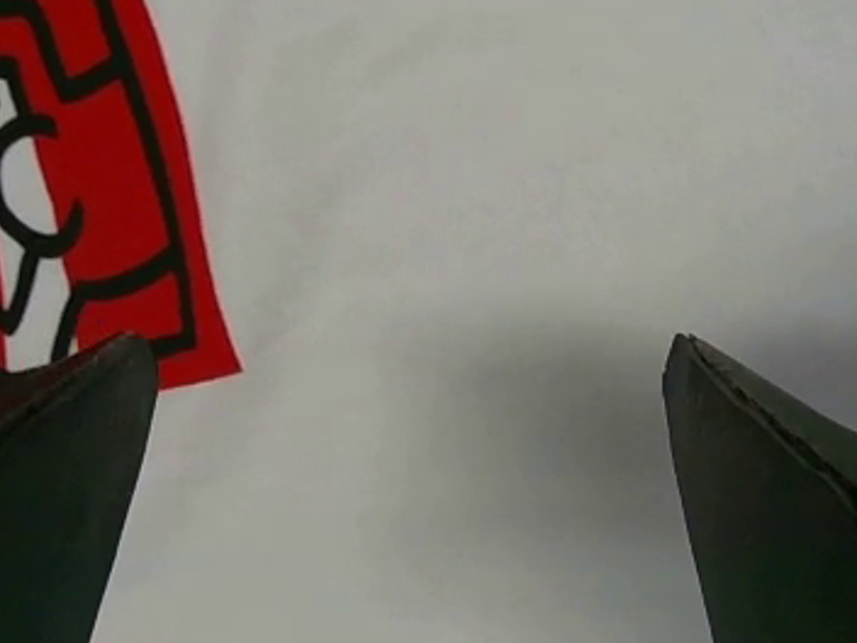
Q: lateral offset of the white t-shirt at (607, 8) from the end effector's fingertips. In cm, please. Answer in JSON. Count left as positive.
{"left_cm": -4}

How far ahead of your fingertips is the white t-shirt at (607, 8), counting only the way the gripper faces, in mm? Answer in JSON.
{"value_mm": 96}

